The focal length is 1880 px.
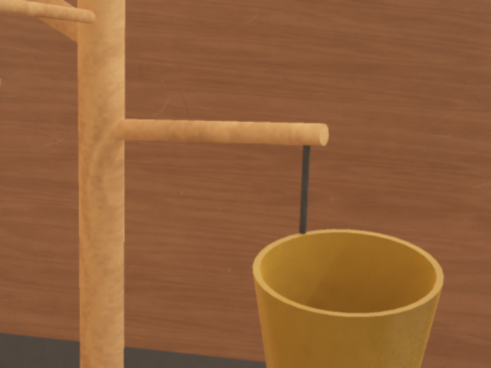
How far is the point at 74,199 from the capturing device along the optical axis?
1.371m

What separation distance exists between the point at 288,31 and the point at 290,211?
0.136 m

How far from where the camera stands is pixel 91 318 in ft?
2.981

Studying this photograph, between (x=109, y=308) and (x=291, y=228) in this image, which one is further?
(x=291, y=228)

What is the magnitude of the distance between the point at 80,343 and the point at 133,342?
1.614 feet

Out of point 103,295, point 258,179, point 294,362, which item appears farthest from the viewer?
point 258,179

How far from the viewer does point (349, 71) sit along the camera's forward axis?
1.295 metres

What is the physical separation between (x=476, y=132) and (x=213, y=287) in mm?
231

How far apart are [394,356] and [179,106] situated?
0.556m

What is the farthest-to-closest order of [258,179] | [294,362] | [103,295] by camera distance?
[258,179] > [103,295] > [294,362]

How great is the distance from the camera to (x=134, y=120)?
0.867 m

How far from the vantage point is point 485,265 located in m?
1.337

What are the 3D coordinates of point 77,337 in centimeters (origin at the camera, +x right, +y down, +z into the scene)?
(-12.7, 11.6, 141.8)

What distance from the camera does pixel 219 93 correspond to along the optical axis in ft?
4.323

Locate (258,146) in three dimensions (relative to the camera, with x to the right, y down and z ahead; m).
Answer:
(0.009, -0.027, 1.329)

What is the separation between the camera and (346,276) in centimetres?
85.7

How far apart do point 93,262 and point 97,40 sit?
0.113 metres

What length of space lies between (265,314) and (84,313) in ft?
0.445

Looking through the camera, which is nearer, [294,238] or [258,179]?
[294,238]

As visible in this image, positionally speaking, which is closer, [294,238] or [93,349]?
[294,238]

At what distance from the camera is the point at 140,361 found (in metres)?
1.140

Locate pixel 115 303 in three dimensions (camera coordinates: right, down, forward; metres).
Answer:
(-0.063, 0.058, 0.907)

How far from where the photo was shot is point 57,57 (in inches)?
52.26
